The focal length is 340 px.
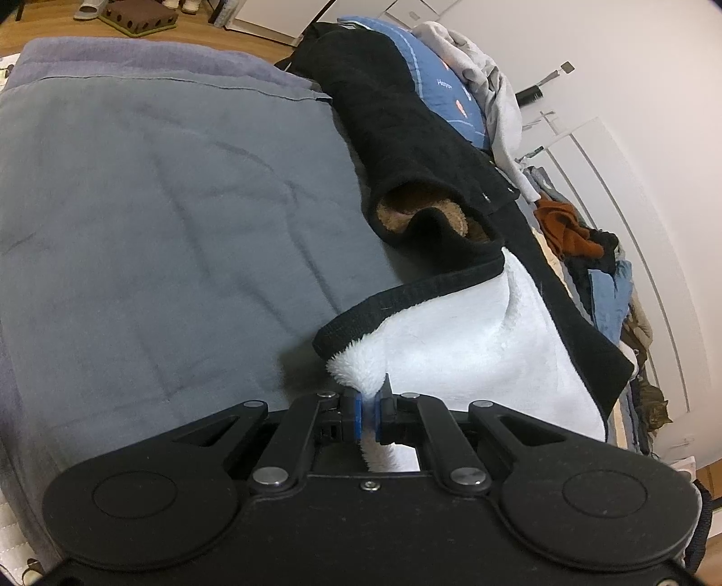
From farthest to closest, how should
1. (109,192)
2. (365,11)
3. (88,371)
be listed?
1. (365,11)
2. (109,192)
3. (88,371)

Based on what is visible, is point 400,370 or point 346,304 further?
point 346,304

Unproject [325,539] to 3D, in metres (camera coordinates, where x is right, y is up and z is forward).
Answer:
(-0.007, -0.038, 0.043)

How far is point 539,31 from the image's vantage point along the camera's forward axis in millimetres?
1275

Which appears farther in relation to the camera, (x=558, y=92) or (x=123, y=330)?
(x=558, y=92)

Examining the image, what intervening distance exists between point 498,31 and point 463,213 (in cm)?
196.5

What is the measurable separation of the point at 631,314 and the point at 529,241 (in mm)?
1137

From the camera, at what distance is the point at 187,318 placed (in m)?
0.135

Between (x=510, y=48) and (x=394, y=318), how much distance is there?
80.22 inches

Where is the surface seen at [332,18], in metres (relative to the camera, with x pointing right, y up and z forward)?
(-0.196, 1.419, 1.280)

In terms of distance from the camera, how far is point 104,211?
4.78 inches

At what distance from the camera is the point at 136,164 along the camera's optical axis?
14.1 centimetres

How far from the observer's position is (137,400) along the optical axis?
0.106 m

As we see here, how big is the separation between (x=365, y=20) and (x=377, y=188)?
670 mm

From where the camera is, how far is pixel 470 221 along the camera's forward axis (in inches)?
11.07

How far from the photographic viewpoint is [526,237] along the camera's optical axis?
436 mm

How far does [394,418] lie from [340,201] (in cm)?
18.3

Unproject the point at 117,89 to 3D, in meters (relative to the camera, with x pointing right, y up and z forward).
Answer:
(-0.166, 0.136, 0.142)

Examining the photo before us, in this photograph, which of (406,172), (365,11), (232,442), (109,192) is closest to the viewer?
(232,442)

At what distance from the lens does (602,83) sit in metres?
1.182

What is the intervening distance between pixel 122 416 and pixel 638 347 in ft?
5.712

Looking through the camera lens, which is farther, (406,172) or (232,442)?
(406,172)

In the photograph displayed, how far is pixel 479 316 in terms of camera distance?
208 mm
